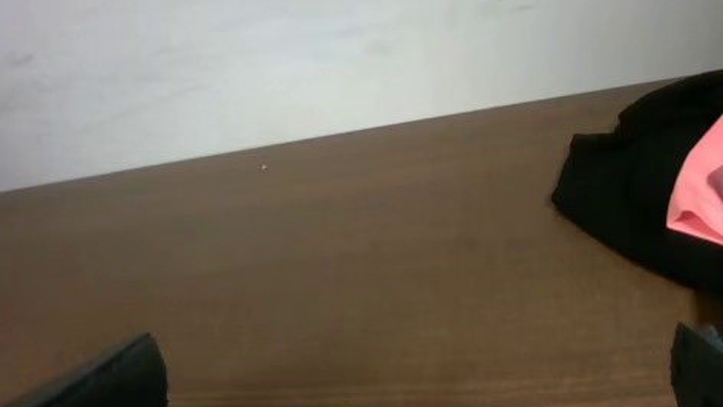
Tell me how far into the scene the spot at pixel (176,146) sits, measured from the camera. A rough figure will do. 687 mm
For this image, determine the depth of the spot at pixel (51,57). A rough figure will do. 638 mm
Tell me the distance from the viewpoint to the pale wall @ (297,9). A rough figure will do. 568 mm
